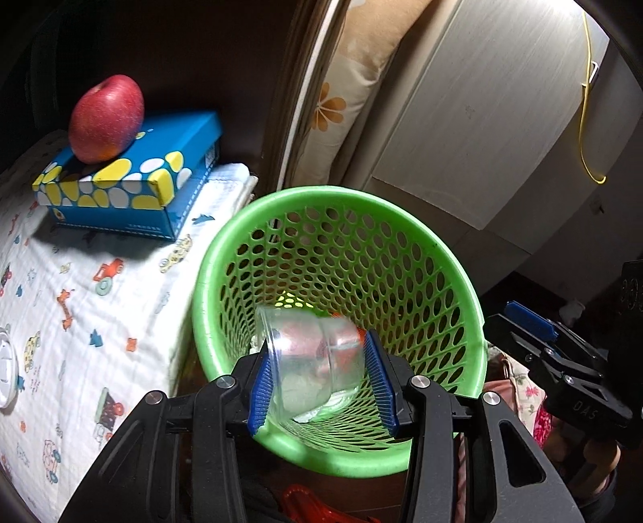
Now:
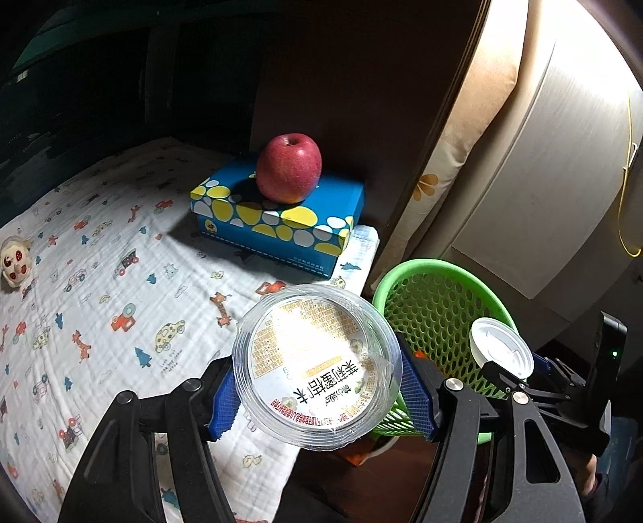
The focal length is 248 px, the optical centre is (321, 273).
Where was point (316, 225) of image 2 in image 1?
[125, 177]
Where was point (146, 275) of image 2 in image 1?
[15, 289]
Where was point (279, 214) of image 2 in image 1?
[92, 177]
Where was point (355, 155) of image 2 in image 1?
[203, 81]
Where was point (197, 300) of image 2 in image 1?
[49, 303]
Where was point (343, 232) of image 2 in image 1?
[154, 175]
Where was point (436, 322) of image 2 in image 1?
[349, 271]
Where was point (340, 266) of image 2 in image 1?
[191, 221]
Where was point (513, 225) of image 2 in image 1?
[446, 143]
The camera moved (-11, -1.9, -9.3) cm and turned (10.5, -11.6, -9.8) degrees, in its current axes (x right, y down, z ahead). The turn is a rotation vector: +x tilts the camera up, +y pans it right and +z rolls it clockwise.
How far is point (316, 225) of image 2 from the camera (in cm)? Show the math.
Same point in image 1: (125, 177)
Lens distortion: too large to triangulate
Depth ≈ 28.2 cm
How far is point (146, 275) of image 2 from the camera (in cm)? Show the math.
Same point in image 1: (15, 289)
Lens distortion: too large to triangulate
Depth ≈ 28.6 cm
